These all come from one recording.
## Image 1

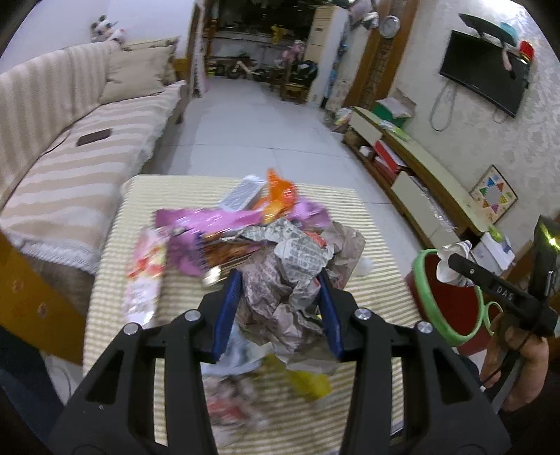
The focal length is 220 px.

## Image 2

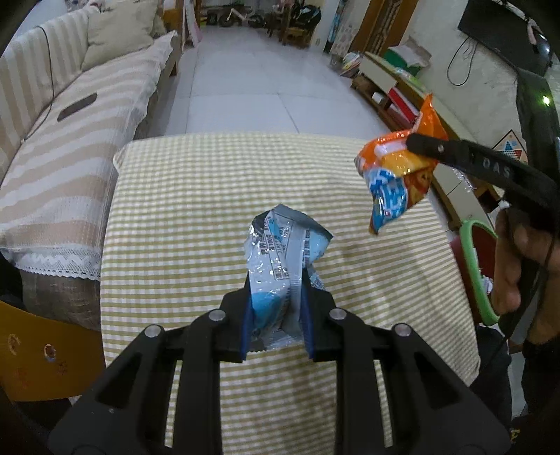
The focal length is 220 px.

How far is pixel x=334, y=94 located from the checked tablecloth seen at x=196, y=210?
1682 mm
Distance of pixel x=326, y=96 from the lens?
1421 mm
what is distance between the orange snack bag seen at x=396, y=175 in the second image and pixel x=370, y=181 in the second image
22 mm
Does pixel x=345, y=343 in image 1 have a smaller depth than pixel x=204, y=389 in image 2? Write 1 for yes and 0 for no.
0
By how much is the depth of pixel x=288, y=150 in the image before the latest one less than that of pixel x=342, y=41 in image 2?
337 mm
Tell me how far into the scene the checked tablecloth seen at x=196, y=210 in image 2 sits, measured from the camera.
244 mm
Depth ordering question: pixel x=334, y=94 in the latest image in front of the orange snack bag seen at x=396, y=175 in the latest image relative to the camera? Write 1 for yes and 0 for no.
0
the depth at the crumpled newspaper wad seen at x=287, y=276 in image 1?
104 mm
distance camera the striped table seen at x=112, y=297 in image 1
217 mm
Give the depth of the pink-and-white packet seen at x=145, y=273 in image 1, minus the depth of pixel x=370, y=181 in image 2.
63 mm
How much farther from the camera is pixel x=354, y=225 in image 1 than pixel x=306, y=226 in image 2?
325 mm
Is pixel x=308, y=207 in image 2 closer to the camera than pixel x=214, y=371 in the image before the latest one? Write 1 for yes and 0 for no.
0
